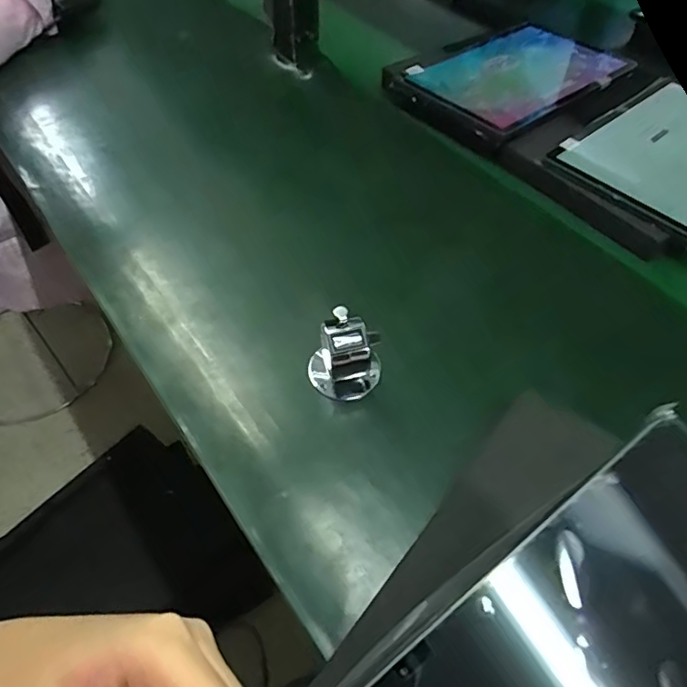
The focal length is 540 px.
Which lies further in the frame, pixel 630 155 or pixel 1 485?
pixel 1 485

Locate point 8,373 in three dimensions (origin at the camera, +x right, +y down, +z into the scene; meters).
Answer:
(-0.782, 0.069, 1.271)

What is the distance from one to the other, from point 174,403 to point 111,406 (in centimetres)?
91.7

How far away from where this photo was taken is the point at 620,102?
2.093 feet

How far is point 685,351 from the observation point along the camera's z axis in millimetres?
439

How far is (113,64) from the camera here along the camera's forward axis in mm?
736

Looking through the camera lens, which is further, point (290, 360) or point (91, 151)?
point (91, 151)

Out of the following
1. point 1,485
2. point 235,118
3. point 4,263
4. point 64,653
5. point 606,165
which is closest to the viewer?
point 64,653

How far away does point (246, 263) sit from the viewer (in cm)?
50.1

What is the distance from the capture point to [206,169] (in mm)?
594

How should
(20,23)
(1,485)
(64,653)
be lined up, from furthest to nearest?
1. (1,485)
2. (20,23)
3. (64,653)

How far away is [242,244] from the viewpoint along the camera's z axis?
51.8cm

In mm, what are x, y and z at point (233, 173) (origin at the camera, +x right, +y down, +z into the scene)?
(-120, -185, 592)

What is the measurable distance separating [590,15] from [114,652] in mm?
1262

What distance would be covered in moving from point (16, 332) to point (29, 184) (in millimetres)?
998

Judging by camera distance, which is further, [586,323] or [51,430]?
[51,430]

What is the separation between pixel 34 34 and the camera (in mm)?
745

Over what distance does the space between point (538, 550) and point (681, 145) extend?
0.581 m

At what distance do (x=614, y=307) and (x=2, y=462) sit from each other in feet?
4.205

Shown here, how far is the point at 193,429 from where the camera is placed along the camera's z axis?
39.5 cm

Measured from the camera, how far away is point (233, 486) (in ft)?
1.214

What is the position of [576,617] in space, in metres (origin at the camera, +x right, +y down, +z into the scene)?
(0.072, 0.084, 0.167)

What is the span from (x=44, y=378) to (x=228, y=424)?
1.068 metres
